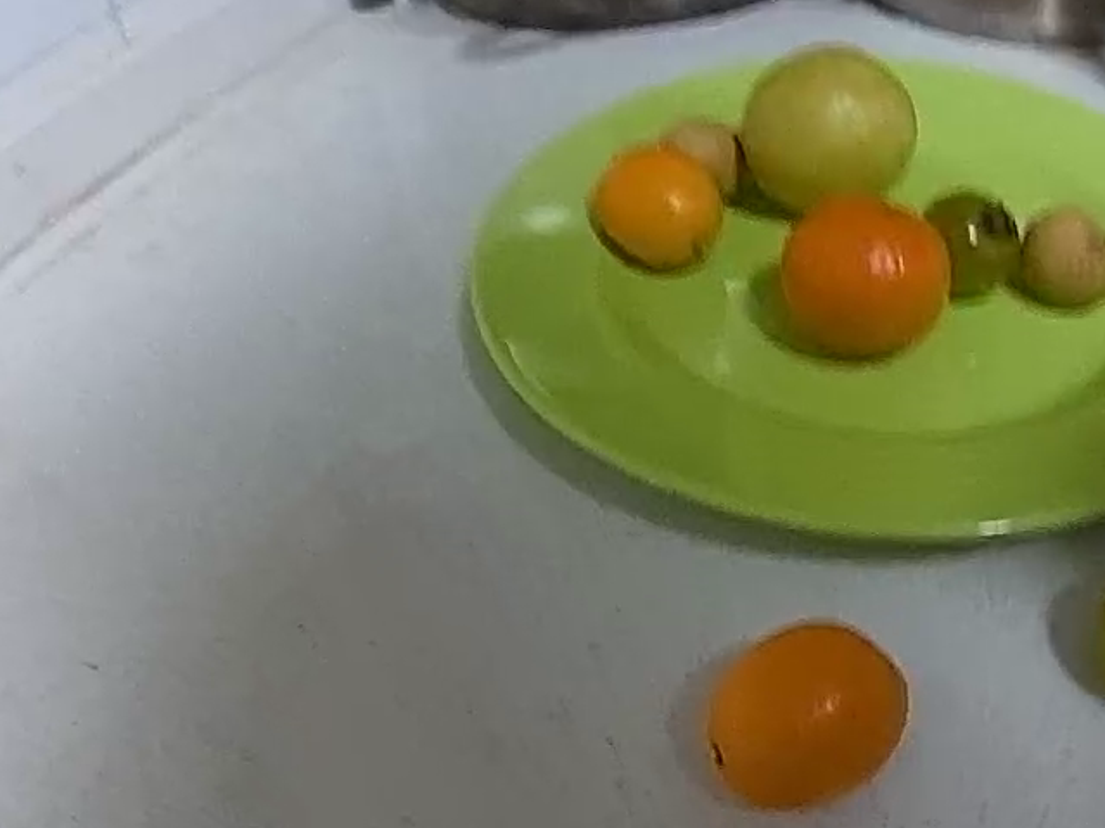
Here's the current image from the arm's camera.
In a right-to-left scan of the image, is the green plate at column 1021, row 420 met after or before the midpoint?
A: after
B: before
=> B
Does the part of the green plate at column 1021, row 420 fall inside the right half of the frame?
A: no
B: yes
=> B
